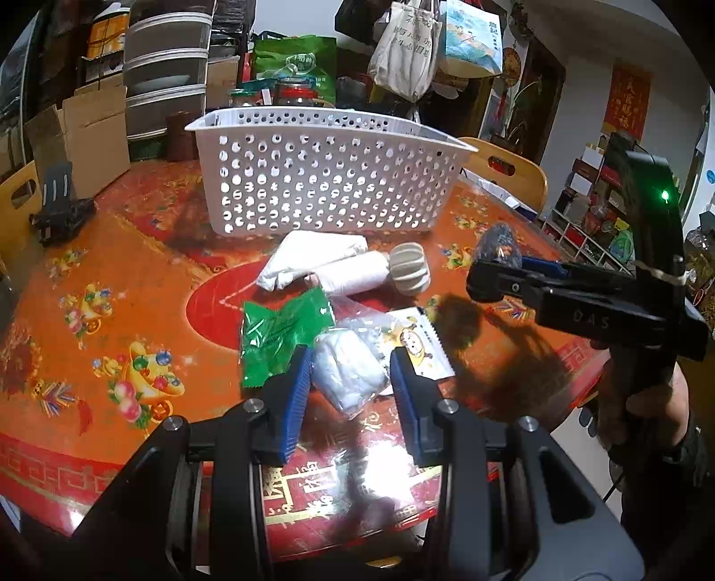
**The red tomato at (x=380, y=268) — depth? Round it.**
Not in view.

**How far off is the white soft packet at (x=349, y=371) from whoever took this picture? Round it.**
Approximately 11 cm.

